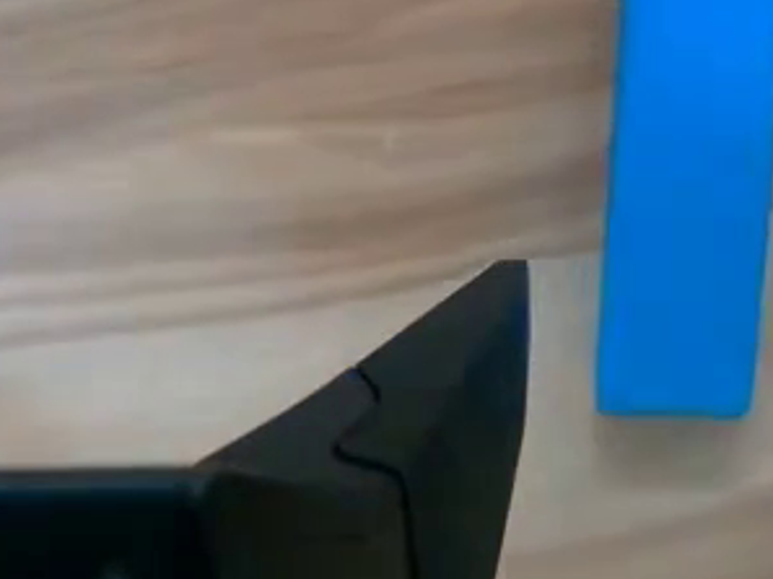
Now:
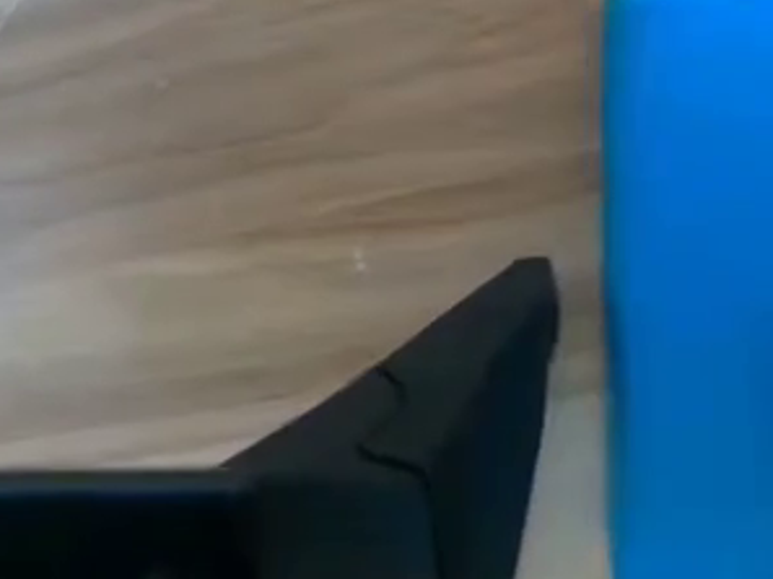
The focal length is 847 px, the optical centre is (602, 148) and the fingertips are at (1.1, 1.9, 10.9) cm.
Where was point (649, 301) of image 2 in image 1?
[635, 184]
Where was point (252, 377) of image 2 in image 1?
[300, 228]
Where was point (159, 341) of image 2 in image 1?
[234, 196]
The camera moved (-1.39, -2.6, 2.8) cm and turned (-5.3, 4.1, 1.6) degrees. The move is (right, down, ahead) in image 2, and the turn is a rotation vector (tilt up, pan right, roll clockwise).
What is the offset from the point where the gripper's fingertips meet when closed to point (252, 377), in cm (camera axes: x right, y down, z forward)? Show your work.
In image 1: (300, 228)
Lens distortion: small
With the camera's turn undone = (300, 228) rotated by (5.3, -4.1, -1.6) degrees = (233, 160)
Shift in y = 160 - 377 = -217 px
Pixels from centre = 160 - 148 = 12 px
Depth = (focal length · move down - pixels from centre · move ahead) / shift = (847 · (-2.6) - 12 · 2.8) / (-217) = (-2202.2 - 33.6) / (-217) = -2235.8 / (-217) = 10.3 cm
Right of the camera = (x - centre x) · depth / focal length = (252 - 602) · 10.3 / 847 = -4.3 cm
Down from the camera = (y - centre y) · depth / focal length = (377 - 148) · 10.3 / 847 = 2.8 cm
From the fingertips = (right, down, depth) - fingertips = (-4.3, 2.8, 10.3) - (1.1, 1.9, 10.9) = (-5.4, 0.9, -0.6) cm
Would the fingertips close on that exact spot? no
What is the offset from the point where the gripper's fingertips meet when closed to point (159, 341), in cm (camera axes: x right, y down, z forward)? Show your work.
In image 1: (234, 196)
Lens distortion: small
With the camera's turn undone = (234, 196) rotated by (5.3, -4.1, -1.6) degrees = (161, 129)
Shift in y = 129 - 341 = -212 px
Pixels from centre = 129 - 148 = -19 px
Depth = (focal length · move down - pixels from centre · move ahead) / shift = (847 · (-2.6) - (-19) · 2.8) / (-212) = (-2202.2 - (-53.2)) / (-212) = -2149 / (-212) = 10.1 cm
Right of the camera = (x - centre x) · depth / focal length = (159 - 602) · 10.1 / 847 = -5.3 cm
Down from the camera = (y - centre y) · depth / focal length = (341 - 148) · 10.1 / 847 = 2.3 cm
From the fingertips = (right, down, depth) - fingertips = (-5.3, 2.3, 10.1) - (1.1, 1.9, 10.9) = (-6.4, 0.4, -0.8) cm
Would the fingertips close on that exact spot? no
